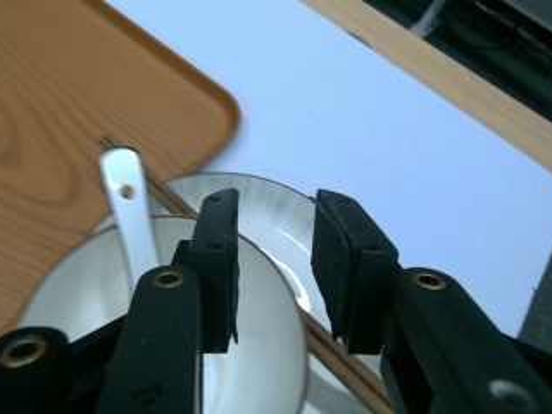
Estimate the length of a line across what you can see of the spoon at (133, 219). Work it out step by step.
Real size: about 1.5 cm
Endpoints: (116, 224), (151, 216)
Size in the image = sqrt((151 - 116)^2 + (224 - 216)^2) = 36 px
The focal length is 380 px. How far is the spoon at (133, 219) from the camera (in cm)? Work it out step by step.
Depth = focal length * real size / size in the image = 380 * 1.5 / 36 = 15.8 cm
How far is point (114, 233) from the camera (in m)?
0.163
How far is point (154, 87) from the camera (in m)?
0.298
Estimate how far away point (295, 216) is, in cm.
24.1
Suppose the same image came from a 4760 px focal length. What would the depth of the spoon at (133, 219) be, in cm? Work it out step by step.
Depth = focal length * real size / size in the image = 4760 * 1.5 / 36 = 198.3 cm
